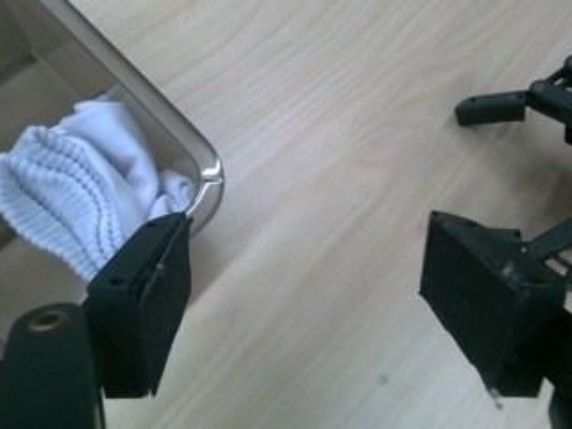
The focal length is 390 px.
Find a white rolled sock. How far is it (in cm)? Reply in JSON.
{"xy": [83, 192], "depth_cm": 15.5}
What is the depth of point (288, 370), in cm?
21.4
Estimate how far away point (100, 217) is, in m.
0.155
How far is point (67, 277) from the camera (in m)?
0.204
